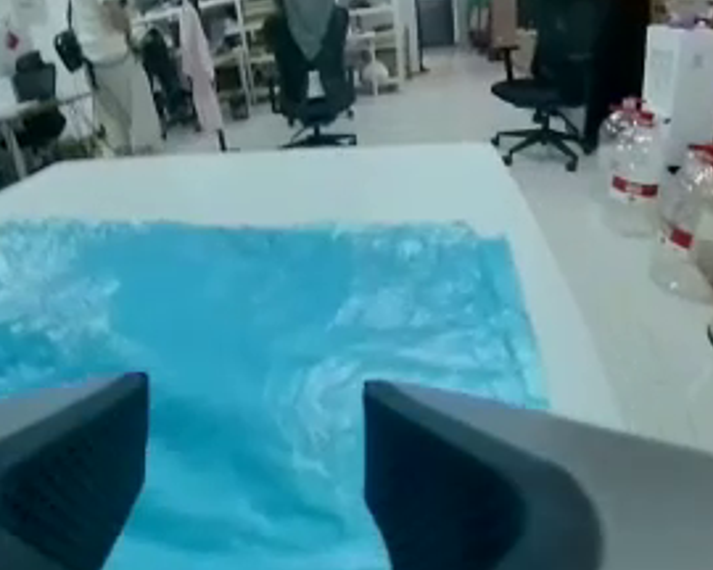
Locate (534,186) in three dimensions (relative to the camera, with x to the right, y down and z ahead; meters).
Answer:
(0.959, -0.485, 2.057)

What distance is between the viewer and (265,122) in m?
3.641

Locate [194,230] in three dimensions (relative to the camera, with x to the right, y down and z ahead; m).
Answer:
(-0.158, -0.050, 0.365)

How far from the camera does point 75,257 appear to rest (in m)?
0.336

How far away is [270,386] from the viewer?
224 mm

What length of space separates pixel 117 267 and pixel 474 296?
11.77 inches

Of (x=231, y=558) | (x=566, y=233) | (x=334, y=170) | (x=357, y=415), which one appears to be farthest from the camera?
(x=566, y=233)

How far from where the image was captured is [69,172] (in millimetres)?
572

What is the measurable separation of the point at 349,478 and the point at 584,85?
8.345ft

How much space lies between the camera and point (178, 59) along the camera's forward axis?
326.8 cm

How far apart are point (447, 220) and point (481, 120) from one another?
123.05 inches

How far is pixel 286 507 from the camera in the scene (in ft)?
0.565

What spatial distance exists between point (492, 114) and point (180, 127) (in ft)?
10.592

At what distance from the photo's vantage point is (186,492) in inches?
6.89

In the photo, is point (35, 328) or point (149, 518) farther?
point (35, 328)

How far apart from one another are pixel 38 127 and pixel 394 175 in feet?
11.576

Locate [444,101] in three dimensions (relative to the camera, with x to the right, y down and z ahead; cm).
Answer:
(91.6, -171.6, 360.5)

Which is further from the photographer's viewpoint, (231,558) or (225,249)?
(225,249)

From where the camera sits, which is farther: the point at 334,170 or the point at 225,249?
the point at 334,170

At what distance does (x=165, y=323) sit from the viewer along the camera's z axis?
265 mm

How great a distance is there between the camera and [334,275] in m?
0.305

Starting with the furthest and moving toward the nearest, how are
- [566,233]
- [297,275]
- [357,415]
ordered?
[566,233] > [297,275] > [357,415]

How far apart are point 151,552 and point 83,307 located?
0.207 m
